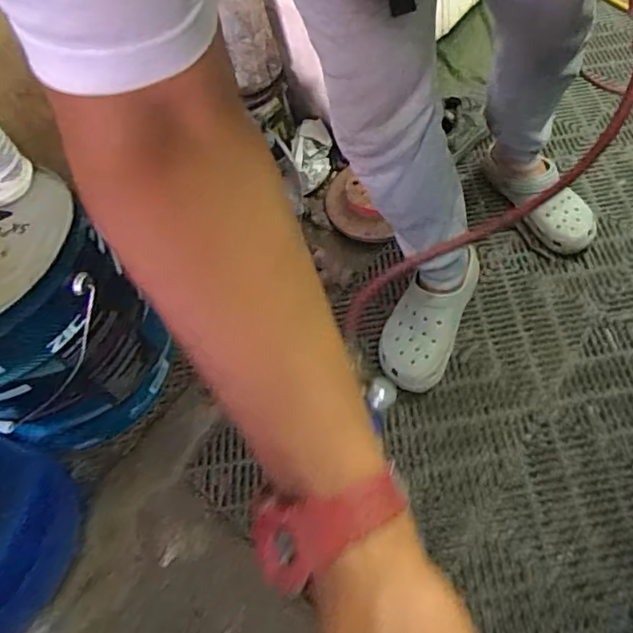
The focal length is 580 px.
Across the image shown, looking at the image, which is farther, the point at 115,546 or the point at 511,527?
the point at 115,546

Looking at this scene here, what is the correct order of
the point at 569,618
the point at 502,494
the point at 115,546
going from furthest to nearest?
the point at 115,546 > the point at 502,494 > the point at 569,618

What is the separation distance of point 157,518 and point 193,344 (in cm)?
75.4

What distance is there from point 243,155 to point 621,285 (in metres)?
0.916

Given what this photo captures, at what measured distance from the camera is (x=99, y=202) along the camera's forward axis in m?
0.274

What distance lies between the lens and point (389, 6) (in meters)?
0.523

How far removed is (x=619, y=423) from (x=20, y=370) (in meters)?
0.837

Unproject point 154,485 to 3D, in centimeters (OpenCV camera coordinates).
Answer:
(-23.0, 23.4, 99.8)

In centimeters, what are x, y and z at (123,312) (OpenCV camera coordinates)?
(-26.8, -2.1, 90.1)

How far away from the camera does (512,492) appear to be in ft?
2.892

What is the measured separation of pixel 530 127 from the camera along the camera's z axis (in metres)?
0.934

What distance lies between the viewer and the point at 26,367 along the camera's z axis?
812 mm

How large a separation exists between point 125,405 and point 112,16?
0.862 meters

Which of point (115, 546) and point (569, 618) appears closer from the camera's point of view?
point (569, 618)

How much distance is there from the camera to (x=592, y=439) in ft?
2.907

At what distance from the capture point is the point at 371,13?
1.723 ft

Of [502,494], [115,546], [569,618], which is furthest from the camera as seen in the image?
[115,546]

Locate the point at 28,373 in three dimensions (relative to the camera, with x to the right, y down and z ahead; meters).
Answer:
(-0.350, 0.055, 0.822)

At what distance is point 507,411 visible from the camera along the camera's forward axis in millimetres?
936

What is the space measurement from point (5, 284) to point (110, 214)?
551 mm

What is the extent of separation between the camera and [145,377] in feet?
3.363

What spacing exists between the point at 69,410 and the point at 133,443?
0.490 ft

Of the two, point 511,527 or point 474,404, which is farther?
point 474,404
